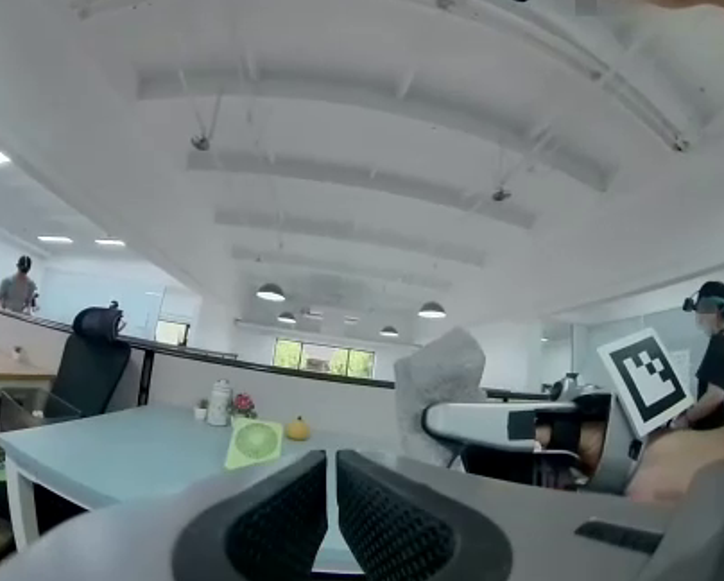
### The spot at pixel column 370, row 182: how much farther than the spot at pixel column 545, row 162, in m? No need to be exact.
~1.1m.

### quick q: the spot at pixel column 260, row 235 under 2.3m from the cam? (Y/N)
N.

### Camera distance of the spot at pixel column 466, row 300, in m? No need to be exact.
~5.7m.

### distance from camera to the spot at pixel column 355, row 443, in m? No need to be exact.
~1.0m.

### Give the 3D distance separating the spot at pixel column 466, row 300 and the spot at pixel column 545, row 162. (Unit: m) No need to be exact.
~3.5m.

### Give me the range from the camera to the spot at pixel column 373, row 203. (Unit: m) No need to be exact.
~4.2m.

